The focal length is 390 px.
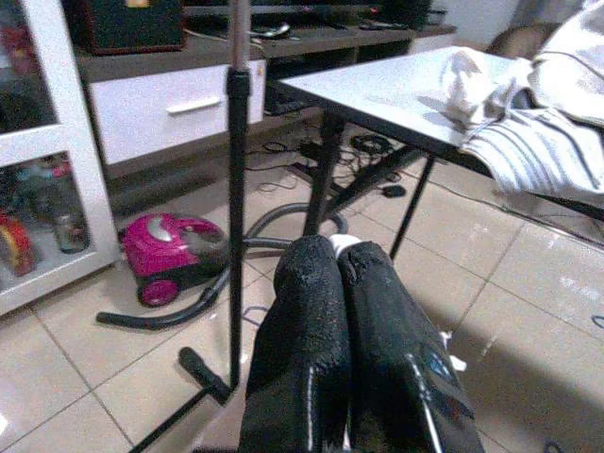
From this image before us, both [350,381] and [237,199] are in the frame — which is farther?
[237,199]

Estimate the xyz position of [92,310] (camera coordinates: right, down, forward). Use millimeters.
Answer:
(-563, 216, 1047)

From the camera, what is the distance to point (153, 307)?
1.085 m

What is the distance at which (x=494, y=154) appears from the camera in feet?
1.191

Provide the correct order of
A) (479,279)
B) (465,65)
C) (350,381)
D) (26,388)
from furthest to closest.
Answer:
(479,279), (26,388), (465,65), (350,381)

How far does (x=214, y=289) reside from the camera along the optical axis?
1128 millimetres

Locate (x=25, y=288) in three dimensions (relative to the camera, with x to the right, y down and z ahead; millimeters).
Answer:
(-676, 141, 948)

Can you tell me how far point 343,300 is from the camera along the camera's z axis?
2.92 inches

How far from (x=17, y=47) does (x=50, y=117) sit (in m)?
0.141

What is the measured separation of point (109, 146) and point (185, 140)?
0.202m

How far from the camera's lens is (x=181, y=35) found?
0.945 m

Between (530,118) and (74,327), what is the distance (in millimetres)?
1086

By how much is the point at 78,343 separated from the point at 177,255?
318mm

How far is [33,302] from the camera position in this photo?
1037 mm

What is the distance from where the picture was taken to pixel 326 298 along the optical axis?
7.0 centimetres

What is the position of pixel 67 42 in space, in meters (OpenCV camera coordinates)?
(-0.455, -0.365, 0.750)

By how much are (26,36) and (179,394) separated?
2.646 ft

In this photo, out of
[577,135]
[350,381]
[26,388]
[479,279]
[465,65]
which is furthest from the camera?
[479,279]

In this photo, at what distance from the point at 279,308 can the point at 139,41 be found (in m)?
1.004

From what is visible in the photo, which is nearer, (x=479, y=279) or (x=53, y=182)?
(x=53, y=182)

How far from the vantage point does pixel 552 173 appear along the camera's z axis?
13.43 inches

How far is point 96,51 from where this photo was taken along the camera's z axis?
844 millimetres

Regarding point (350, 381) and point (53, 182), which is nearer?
point (350, 381)
